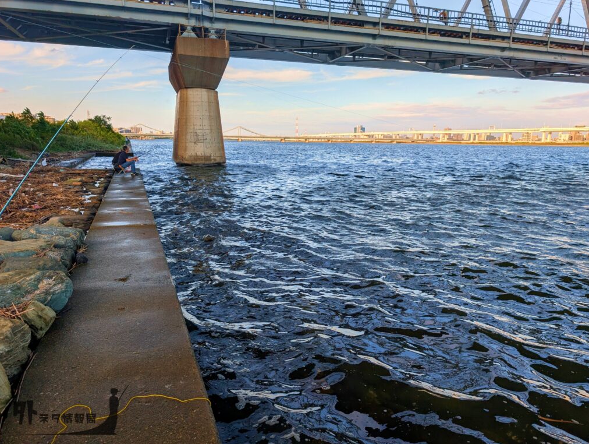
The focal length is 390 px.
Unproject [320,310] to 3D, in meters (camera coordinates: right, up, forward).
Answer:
(0.38, -1.28, 5.68)

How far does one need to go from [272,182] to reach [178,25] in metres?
17.3

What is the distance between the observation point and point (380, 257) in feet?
27.0

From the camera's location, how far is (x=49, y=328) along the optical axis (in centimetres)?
376

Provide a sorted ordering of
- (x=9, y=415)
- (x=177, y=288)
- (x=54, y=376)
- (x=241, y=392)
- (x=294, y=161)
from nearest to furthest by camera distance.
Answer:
(x=9, y=415) < (x=54, y=376) < (x=241, y=392) < (x=177, y=288) < (x=294, y=161)

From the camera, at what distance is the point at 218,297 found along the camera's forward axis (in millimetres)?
6074

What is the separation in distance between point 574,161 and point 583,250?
55948 mm

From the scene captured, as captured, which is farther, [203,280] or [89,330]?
[203,280]

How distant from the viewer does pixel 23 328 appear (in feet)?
10.7

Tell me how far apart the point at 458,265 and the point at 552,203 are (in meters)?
11.4

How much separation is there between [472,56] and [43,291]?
46268 millimetres

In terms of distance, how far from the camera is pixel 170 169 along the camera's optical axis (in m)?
30.0

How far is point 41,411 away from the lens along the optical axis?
2673 millimetres

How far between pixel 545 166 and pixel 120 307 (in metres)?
45.5

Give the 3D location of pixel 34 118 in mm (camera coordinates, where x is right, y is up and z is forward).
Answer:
(-21899, 8683, 32784)

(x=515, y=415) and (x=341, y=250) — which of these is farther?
(x=341, y=250)

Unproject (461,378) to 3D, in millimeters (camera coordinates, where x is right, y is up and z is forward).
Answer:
(1748, -1633, 4086)

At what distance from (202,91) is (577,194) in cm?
2727

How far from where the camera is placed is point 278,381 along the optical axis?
3990mm

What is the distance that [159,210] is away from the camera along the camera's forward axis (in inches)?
524

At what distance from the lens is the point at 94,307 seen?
4.31 m

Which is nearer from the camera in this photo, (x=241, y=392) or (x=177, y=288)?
(x=241, y=392)

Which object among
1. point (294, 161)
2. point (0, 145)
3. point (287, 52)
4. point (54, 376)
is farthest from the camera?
point (294, 161)
